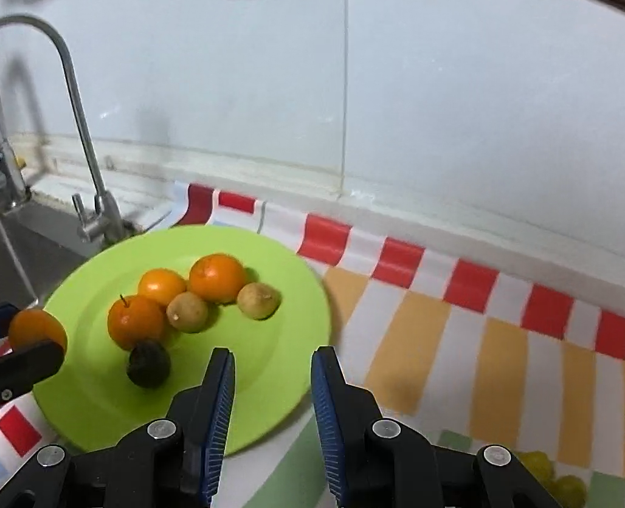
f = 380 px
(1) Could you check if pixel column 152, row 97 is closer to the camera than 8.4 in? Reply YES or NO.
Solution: NO
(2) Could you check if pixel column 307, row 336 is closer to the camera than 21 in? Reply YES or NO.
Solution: YES
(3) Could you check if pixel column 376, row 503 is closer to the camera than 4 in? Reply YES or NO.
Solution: YES
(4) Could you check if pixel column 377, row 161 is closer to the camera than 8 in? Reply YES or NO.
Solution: NO
